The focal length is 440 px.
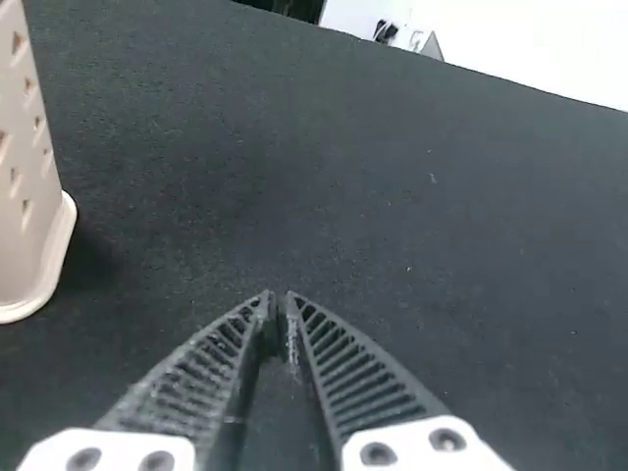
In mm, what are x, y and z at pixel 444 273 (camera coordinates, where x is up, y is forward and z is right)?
(-25, 260, 79)

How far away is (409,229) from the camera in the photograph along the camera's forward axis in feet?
0.902

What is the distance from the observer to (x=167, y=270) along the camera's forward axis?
0.714ft

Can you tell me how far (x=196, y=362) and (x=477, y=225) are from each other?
23.8 cm

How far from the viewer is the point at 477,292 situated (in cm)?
25.7

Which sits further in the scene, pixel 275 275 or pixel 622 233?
pixel 622 233

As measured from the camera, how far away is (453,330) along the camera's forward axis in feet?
0.777

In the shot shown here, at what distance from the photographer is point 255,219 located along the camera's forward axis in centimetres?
24.9

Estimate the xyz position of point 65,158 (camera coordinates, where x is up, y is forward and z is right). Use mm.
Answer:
(39, 243, -132)

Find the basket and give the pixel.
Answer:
(24, 176)

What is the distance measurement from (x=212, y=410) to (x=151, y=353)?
0.382 feet

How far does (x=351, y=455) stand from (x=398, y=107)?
32.7 cm

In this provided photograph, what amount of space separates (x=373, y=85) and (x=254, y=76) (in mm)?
106

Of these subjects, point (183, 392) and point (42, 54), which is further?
point (42, 54)

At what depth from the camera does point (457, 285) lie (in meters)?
0.257

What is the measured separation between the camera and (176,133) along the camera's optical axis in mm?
275

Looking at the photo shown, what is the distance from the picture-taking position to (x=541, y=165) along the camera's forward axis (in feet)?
1.198

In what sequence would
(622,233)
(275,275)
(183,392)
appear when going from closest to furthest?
(183,392)
(275,275)
(622,233)
